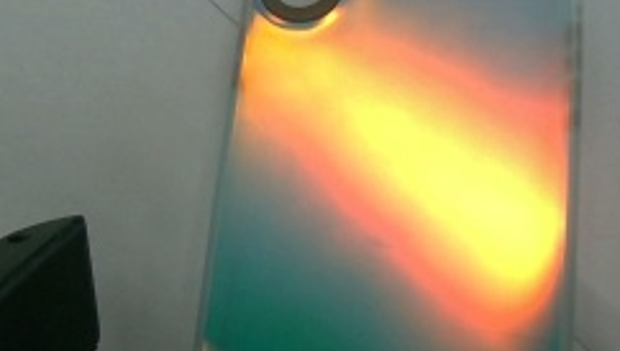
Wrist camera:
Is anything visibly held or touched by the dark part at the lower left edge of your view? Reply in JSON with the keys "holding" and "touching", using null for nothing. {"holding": null, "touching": null}
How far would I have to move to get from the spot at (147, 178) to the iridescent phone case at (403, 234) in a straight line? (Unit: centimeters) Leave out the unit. 6
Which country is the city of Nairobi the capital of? Kenya
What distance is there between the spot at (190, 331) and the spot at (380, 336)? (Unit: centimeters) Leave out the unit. 4
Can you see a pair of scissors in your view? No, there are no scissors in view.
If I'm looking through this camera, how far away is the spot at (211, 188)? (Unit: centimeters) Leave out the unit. 13
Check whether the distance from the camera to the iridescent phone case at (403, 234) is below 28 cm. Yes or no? Yes.
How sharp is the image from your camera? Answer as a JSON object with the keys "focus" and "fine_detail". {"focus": "soft", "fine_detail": "low"}
